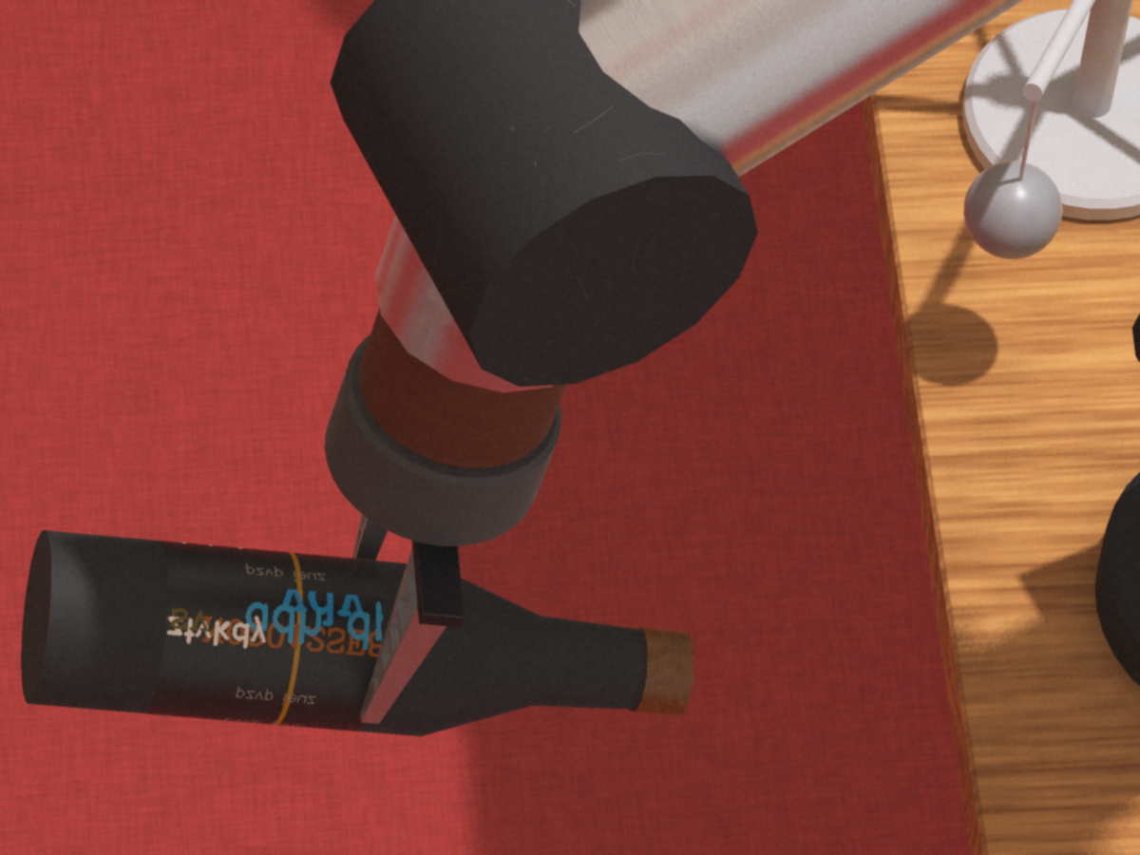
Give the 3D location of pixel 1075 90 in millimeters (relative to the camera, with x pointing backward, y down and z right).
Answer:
(-2215, -144, 216)

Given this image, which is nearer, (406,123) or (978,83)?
(406,123)

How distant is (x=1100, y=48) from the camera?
2181 millimetres

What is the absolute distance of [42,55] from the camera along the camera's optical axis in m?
3.162

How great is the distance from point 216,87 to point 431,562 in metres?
1.479

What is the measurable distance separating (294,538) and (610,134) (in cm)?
142.2

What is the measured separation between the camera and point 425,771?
113.64 inches

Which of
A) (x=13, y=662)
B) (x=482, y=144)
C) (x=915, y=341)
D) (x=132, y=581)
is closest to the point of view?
(x=482, y=144)

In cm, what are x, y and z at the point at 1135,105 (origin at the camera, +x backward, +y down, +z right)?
(-222.4, -13.8, 24.3)

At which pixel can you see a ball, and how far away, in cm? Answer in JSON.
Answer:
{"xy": [1013, 210], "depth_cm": 207.4}

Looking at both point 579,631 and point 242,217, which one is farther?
point 242,217

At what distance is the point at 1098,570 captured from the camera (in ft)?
6.841

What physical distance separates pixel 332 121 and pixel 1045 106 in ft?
3.234

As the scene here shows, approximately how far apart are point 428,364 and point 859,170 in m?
1.511

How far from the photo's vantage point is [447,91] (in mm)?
1585

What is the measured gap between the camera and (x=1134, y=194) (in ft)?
7.207

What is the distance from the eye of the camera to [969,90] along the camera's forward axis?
2.226 metres

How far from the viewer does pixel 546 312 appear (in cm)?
159.1
